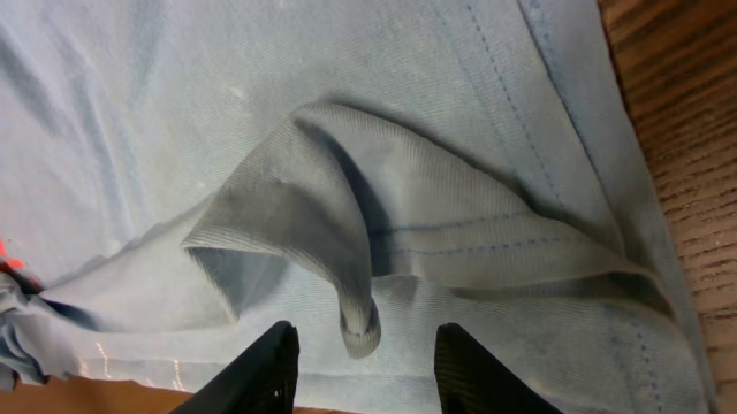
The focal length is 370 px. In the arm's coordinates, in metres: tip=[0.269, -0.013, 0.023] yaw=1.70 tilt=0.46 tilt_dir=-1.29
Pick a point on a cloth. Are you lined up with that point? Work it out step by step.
Cloth: at (152, 85)
Spot straight below the gripper: (375, 325)
Error right in the picture ≈ -0.110 m
Error up in the picture ≈ 0.048 m
Picture right, in the arm's axes = (cos(yaw), sin(yaw)) = (cos(1.70), sin(1.70)) = (-0.129, 0.992)
Picture up, in the arm's axes = (-sin(yaw), cos(yaw)) = (-0.992, -0.129)
Move = error right * picture right + error up * picture up = -0.110 * (-0.129, 0.992) + 0.048 * (-0.992, -0.129) = (-0.033, -0.115) m
Goal = tip + move = (0.269, -0.013) + (-0.033, -0.115) = (0.236, -0.128) m
Distance to move = sqrt((-0.033)^2 + (-0.115)^2) = 0.120 m
Lined up (within 0.02 m)? 0.120 >= 0.02, so no
